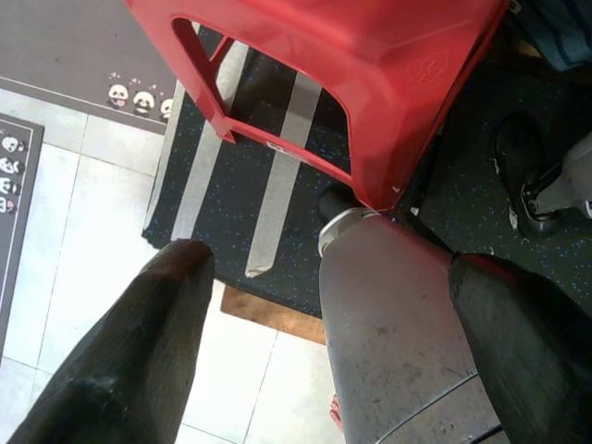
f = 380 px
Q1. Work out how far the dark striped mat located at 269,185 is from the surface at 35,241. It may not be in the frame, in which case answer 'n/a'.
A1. Best guess: 60.0 centimetres.

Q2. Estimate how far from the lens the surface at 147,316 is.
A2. Roughly 6.3 centimetres from the viewpoint.

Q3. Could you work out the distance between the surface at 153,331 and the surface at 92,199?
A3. Roughly 86.6 centimetres.

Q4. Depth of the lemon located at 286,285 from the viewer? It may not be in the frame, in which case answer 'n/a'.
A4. n/a

